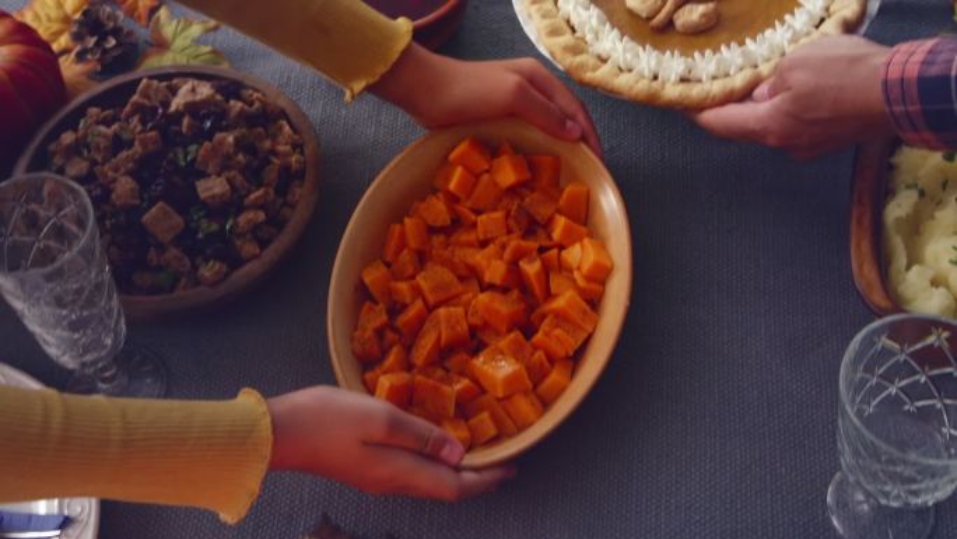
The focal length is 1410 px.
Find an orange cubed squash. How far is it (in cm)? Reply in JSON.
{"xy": [500, 374], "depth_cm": 102.0}
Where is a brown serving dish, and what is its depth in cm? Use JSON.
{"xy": [249, 268], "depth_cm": 110.6}
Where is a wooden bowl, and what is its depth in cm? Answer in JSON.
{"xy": [416, 186], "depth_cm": 113.7}
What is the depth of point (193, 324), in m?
1.145
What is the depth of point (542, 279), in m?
1.074
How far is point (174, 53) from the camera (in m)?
1.310
